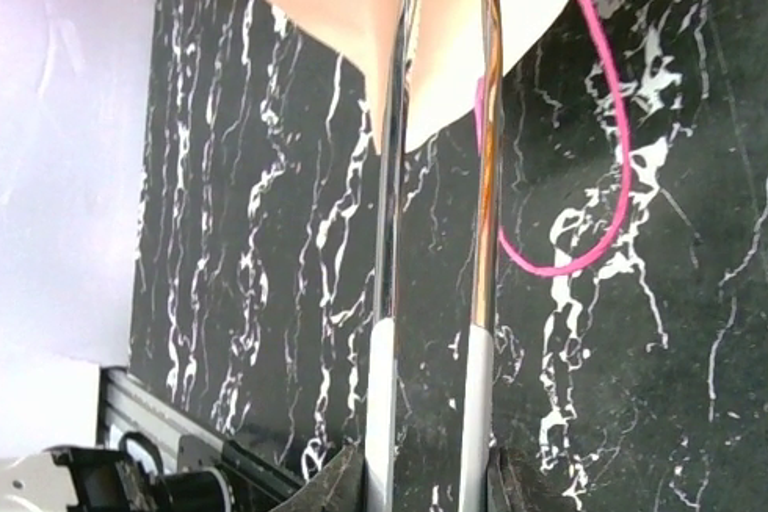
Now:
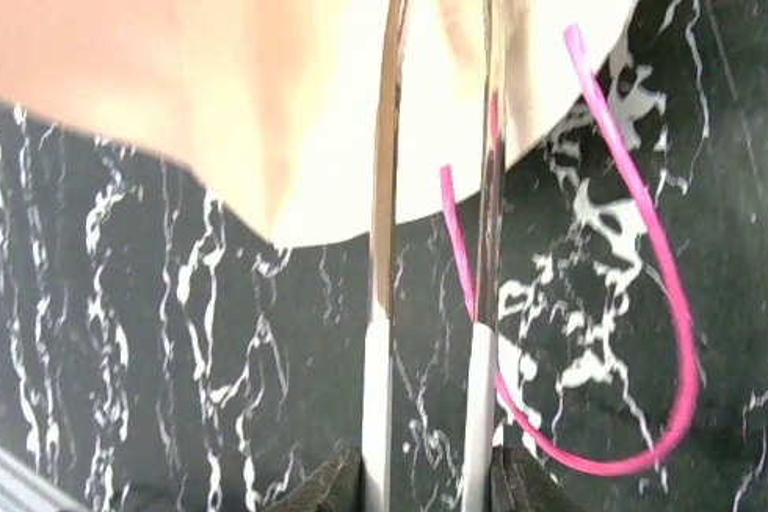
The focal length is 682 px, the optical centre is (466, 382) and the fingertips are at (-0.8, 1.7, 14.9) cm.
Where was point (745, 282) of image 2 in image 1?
[725, 194]
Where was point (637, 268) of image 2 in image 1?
[655, 190]
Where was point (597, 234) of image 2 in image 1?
[630, 169]
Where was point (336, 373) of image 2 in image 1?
[433, 290]
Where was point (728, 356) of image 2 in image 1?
[712, 246]
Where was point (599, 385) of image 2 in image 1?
[624, 276]
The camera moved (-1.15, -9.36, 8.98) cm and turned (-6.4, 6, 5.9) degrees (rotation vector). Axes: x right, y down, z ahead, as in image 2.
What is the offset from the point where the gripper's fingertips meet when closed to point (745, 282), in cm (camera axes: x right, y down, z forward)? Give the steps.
Same point in image 1: (725, 194)
Lens distortion: small
Without the rotation = (725, 194) rotated by (6.4, -6, -5.9) degrees = (630, 94)
Shift in y = 94 - 282 = -188 px
Pixels from centre = 94 - 382 = -288 px
Depth = (focal length * move down - pixels from centre * move ahead) / shift = (682 * (-9.36) - (-288) * 8.98) / (-188) = (-6383.52 - (-2586.24)) / (-188) = -3797.28 / (-188) = 20.2 cm
Right of the camera = (x - centre x) * depth / focal length = (745 - 466) * 20.2 / 682 = 8.3 cm
Down from the camera = (y - centre y) * depth / focal length = (282 - 382) * 20.2 / 682 = -3.0 cm
From the fingertips = (right, down, depth) - fingertips = (8.3, -3.0, 20.2) - (-0.8, 1.7, 14.9) = (9.1, -4.7, 5.3) cm
If I closed now, would that point be between the fingertips? no
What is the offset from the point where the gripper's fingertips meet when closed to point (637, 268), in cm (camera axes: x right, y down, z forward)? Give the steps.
Same point in image 1: (655, 190)
Lens distortion: small
Without the rotation = (655, 190) rotated by (6.4, -6, -5.9) degrees = (561, 95)
Shift in y = 95 - 268 = -173 px
Pixels from centre = 95 - 382 = -287 px
Depth = (focal length * move down - pixels from centre * move ahead) / shift = (682 * (-9.36) - (-287) * 8.98) / (-173) = (-6383.52 - (-2577.26)) / (-173) = -3806.26 / (-173) = 22.0 cm
Right of the camera = (x - centre x) * depth / focal length = (637 - 466) * 22.0 / 682 = 5.5 cm
Down from the camera = (y - centre y) * depth / focal length = (268 - 382) * 22.0 / 682 = -3.7 cm
From the fingertips = (right, down, depth) - fingertips = (5.5, -3.7, 22.0) - (-0.8, 1.7, 14.9) = (6.3, -5.4, 7.1) cm
If I closed now, would that point be between the fingertips? no
